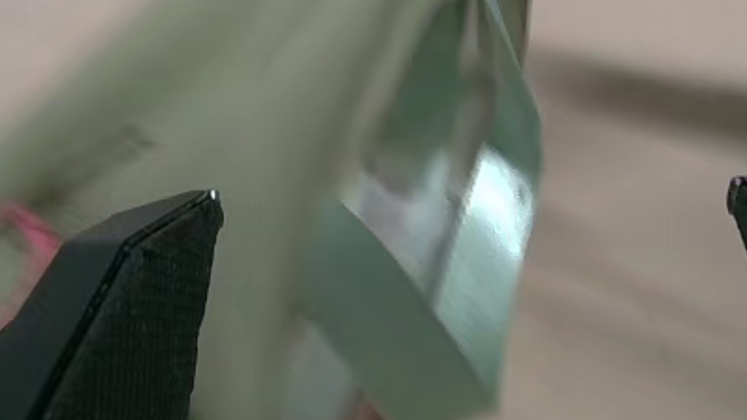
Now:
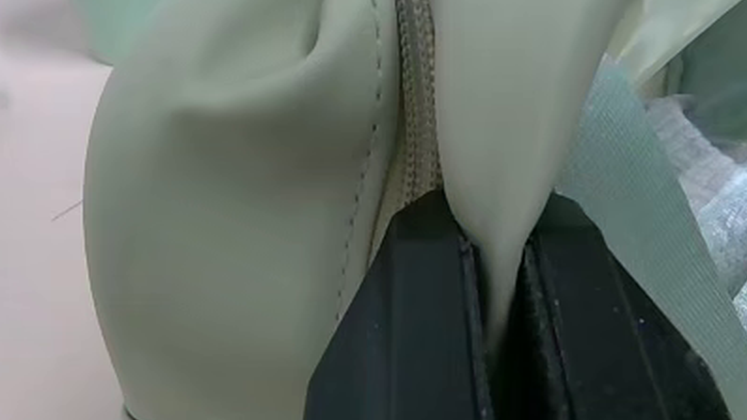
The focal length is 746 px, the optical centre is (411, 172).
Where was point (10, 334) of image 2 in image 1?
out of view
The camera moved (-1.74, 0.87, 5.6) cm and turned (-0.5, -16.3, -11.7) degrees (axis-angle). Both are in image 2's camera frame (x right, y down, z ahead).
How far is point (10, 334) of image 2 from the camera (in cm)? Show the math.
Same point in image 1: out of view, so can't triangulate
Estimated depth ≈ 24.8 cm
